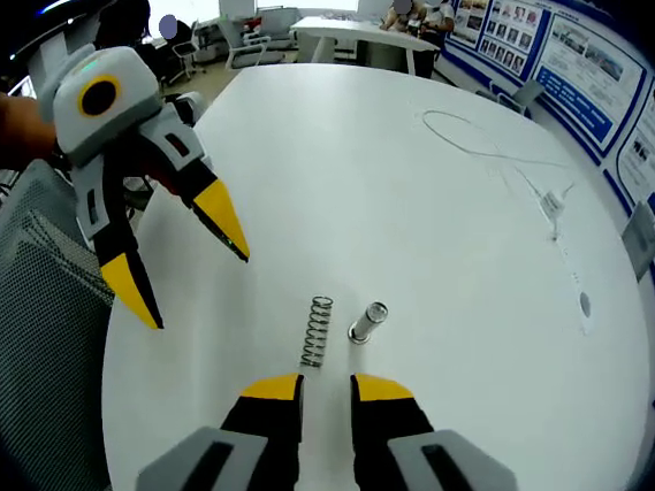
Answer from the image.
Question: Could you tell me how far apart pixel [142, 220] and pixel [137, 363] really are?
Answer: 159 millimetres.

Question: What's the distance between pixel [433, 423] and pixel [167, 92]?
Answer: 3754 millimetres.

Question: please estimate depth for pixel [180, 429]
Answer: 117 millimetres.

Question: Tell me the distance from the viewpoint to pixel [237, 267].
Answer: 196 millimetres.

Question: Which one is farther, camera-wise: pixel [142, 220] or pixel [137, 363]?
Answer: Pixel [142, 220].

Question: Is pixel [433, 423] less than 300 millimetres away from where the picture was taken?
Answer: Yep.

